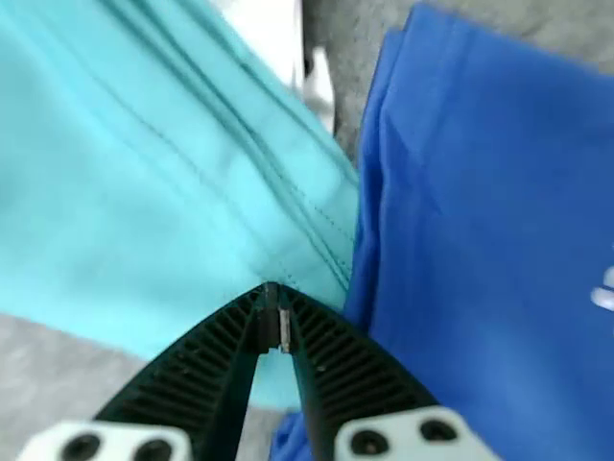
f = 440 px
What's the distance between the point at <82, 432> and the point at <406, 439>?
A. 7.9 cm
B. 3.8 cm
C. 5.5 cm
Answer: C. 5.5 cm
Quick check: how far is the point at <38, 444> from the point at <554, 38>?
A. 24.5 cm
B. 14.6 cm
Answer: B. 14.6 cm
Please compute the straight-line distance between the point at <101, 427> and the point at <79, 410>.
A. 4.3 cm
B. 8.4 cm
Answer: B. 8.4 cm
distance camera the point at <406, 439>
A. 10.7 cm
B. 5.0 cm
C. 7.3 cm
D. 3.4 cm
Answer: C. 7.3 cm
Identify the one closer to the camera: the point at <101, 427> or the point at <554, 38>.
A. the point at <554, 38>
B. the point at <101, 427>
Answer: B. the point at <101, 427>
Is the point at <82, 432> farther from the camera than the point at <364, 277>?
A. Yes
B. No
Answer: B. No
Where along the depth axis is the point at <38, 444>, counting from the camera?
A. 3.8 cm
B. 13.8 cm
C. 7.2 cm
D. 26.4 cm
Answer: C. 7.2 cm
